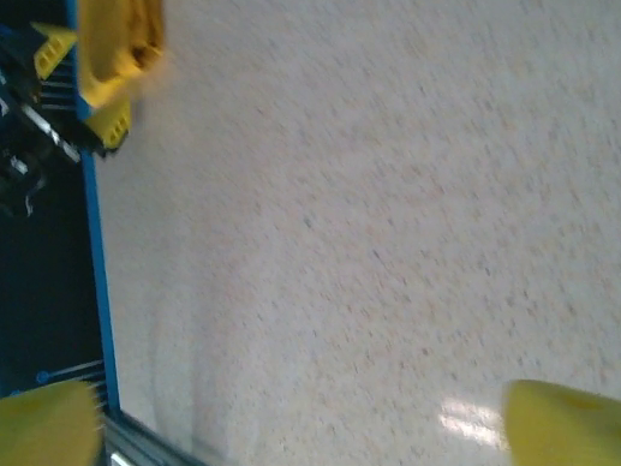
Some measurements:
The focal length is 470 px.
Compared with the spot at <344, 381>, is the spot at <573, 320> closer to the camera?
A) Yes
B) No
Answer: A)
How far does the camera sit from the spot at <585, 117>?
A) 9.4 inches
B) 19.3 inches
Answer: A)
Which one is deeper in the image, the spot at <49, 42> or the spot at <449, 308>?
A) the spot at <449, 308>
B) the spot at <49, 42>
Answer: B)
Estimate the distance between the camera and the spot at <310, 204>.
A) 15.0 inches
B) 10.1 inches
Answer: A)
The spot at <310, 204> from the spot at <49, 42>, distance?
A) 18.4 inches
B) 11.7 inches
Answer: B)
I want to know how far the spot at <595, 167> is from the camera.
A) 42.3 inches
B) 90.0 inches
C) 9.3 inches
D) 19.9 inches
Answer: C)
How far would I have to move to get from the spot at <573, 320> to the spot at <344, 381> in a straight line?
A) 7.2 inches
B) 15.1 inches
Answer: A)
